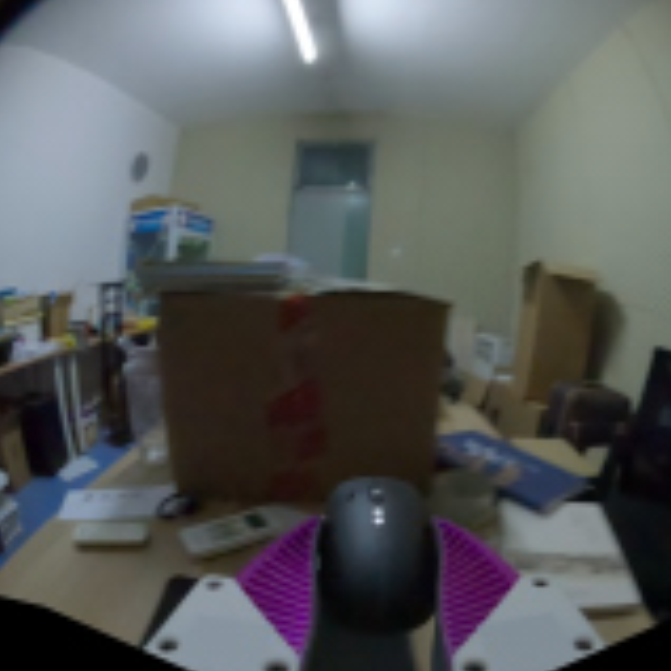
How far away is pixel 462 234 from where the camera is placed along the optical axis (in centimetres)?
355.7

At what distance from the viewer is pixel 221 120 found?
3712 millimetres

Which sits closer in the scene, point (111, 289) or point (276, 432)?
point (276, 432)

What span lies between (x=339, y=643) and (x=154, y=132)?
175.55 inches

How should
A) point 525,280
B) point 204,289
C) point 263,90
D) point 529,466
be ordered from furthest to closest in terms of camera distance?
point 263,90 → point 525,280 → point 529,466 → point 204,289

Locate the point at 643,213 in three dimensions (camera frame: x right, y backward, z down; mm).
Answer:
(1612, -1370, -737)

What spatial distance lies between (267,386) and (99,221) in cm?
329.1

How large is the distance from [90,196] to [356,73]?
8.553 feet

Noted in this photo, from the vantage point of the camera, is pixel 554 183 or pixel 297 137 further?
pixel 297 137

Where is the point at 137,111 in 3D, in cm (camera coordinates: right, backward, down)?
(-209.4, -280.5, -236.9)

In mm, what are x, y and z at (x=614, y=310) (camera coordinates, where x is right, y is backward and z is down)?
(1602, -1699, -201)

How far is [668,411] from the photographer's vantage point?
844mm

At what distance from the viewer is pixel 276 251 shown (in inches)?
150.47

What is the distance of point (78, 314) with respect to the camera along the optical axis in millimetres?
2536

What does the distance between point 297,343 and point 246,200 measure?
3.780 m

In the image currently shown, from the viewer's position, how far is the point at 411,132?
11.581ft

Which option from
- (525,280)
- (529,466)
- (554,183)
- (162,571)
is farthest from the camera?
(554,183)

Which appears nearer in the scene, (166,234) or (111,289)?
(111,289)

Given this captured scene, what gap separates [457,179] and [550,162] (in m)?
1.123

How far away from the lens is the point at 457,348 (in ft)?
10.922

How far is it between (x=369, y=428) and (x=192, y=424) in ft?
0.832

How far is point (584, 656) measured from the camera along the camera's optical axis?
42mm

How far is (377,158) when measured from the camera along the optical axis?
3.603 metres
